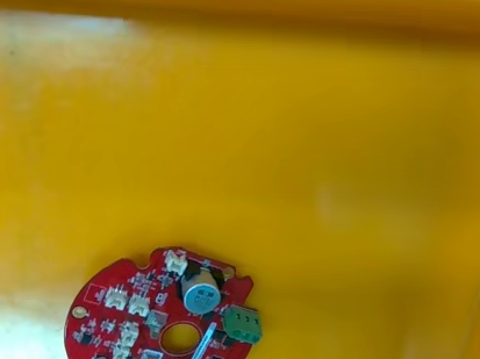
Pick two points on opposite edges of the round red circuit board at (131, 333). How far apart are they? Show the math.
True size ~ 8.6 cm
Edge pixels: (66, 352), (243, 303)
Size in pixels = sqrt((243 - 66)**2 + (352 - 303)**2) = 184 px
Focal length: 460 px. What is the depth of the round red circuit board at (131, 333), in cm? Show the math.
Distance from the camera = focal length * true size / size in pixels = 460 * 8.6 / 184 = 21.5 cm
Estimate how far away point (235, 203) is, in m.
0.208
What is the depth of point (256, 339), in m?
0.216
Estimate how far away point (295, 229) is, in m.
0.214
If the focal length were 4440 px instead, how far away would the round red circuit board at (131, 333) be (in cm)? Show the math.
Distance from the camera = focal length * true size / size in pixels = 4440 * 8.6 / 184 = 207.5 cm
